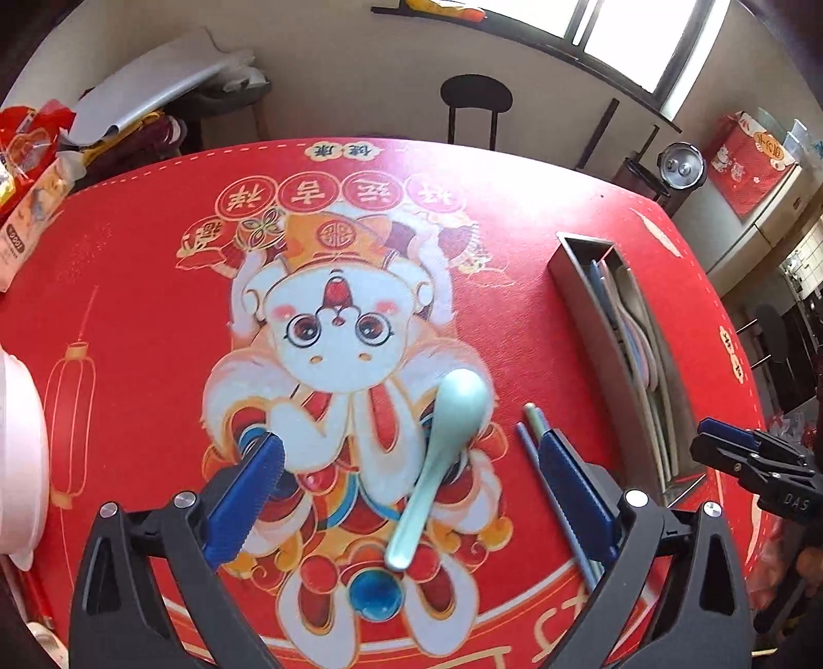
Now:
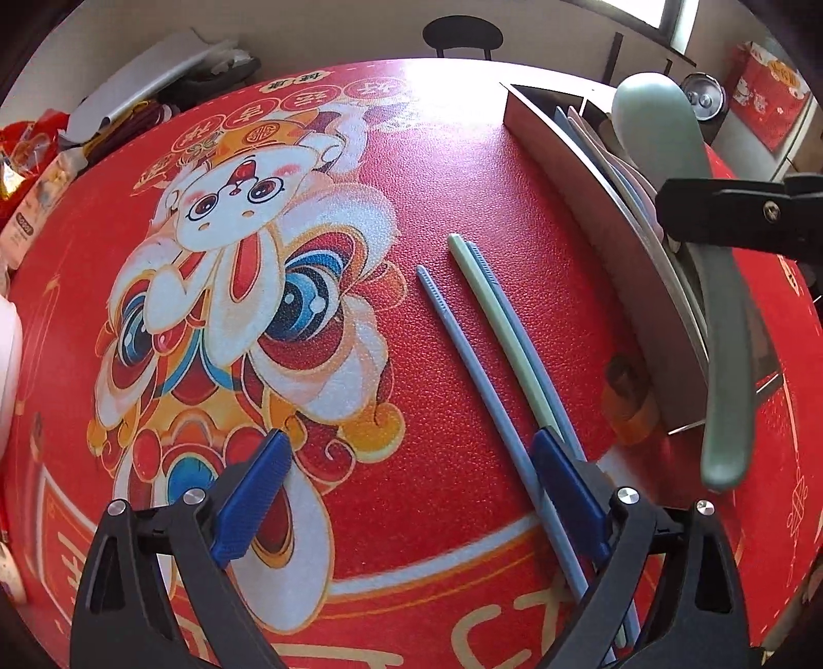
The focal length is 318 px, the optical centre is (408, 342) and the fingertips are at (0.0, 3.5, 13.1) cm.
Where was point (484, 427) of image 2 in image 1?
[552, 521]
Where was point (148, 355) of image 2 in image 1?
[298, 493]
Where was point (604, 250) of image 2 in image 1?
[610, 402]
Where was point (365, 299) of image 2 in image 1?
[484, 452]
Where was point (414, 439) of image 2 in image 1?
[517, 534]
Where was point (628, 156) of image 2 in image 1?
[634, 308]
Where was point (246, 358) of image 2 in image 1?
[407, 498]
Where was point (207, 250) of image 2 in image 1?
[333, 392]
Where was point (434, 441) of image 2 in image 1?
[527, 533]
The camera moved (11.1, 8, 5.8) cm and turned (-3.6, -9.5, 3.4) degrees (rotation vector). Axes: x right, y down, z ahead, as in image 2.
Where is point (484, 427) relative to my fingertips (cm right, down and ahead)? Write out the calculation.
In image 1: (552, 521)
Lens distortion: too large to triangulate
Depth by eye ≈ 11.9 cm
Right of the camera ≈ 3.0 cm
Down from the camera ≈ 3.3 cm
From the fingertips = (right, down, depth) - fingertips = (3.0, 3.3, 11.9) - (0.0, 3.5, 13.1) = (3.0, -0.2, -1.2) cm
Between the fingers? maybe
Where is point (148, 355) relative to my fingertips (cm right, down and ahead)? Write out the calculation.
In image 1: (298, 493)
Lens distortion: too large to triangulate
Depth by eye ≈ 13.4 cm
Right of the camera ≈ -14.6 cm
Down from the camera ≈ 0.7 cm
From the fingertips = (right, down, depth) - fingertips = (-14.6, 0.7, 13.4) - (0.0, 3.5, 13.1) = (-14.6, -2.8, 0.3) cm
Between the fingers? no
